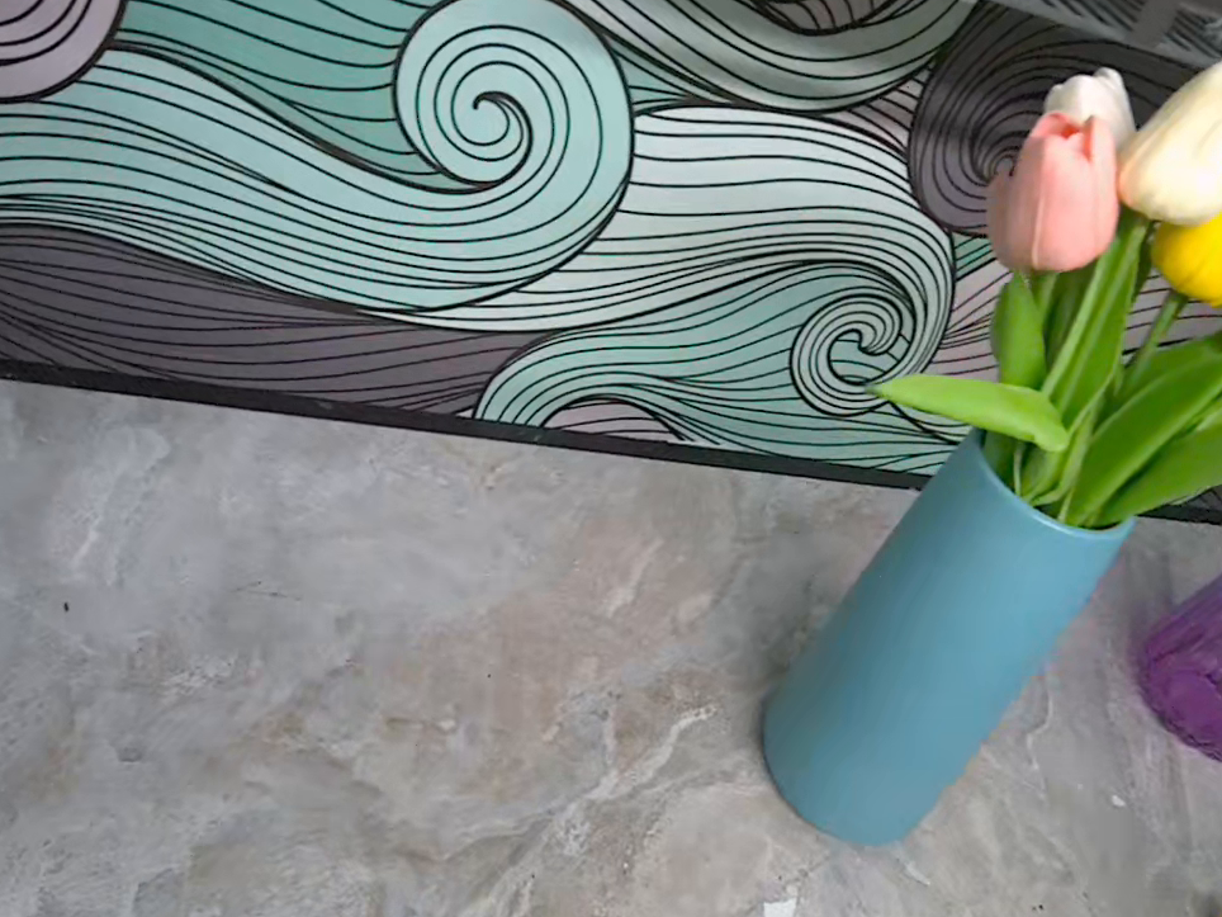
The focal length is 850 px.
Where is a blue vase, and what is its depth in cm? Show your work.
Position in the image: (981, 576)
Opposite edges: (854, 586), (1012, 702)
Size in the image = sqrt((1012 - 854)^2 + (702 - 586)^2) = 196 px
Real size: about 8.4 cm
Distance = focal length * real size / size in the image = 850 * 8.4 / 196 = 36.4 cm
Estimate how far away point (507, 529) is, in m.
0.544
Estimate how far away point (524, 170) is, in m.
0.519
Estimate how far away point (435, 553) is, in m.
0.517
